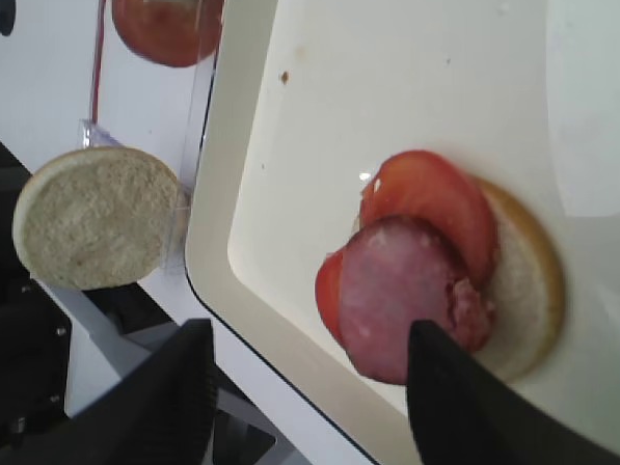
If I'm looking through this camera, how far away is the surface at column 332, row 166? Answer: 237 millimeters.
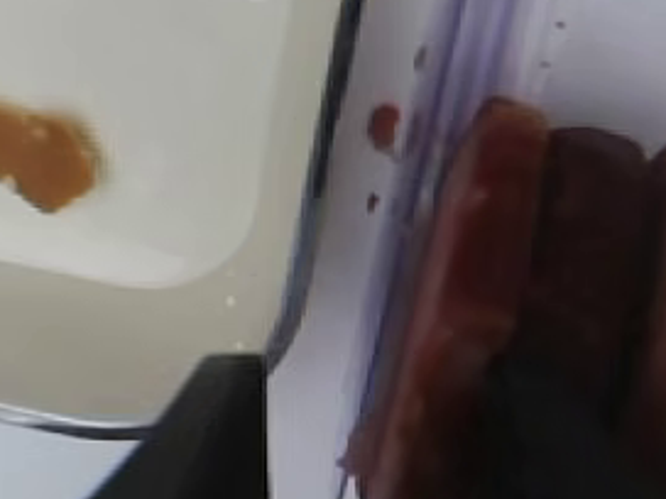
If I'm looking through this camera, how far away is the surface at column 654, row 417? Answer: 121 millimeters.
